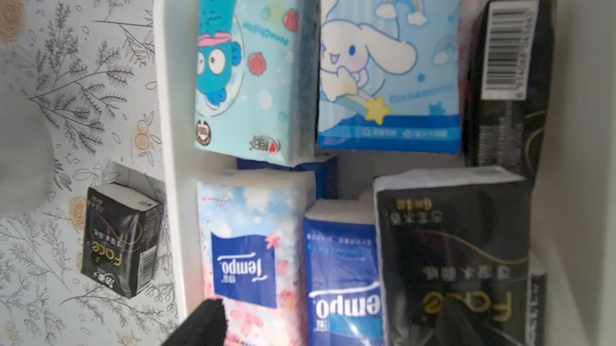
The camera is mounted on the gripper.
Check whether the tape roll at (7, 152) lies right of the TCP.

No

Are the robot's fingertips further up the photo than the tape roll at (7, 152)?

No

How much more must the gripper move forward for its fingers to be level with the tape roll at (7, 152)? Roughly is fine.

0.13 meters

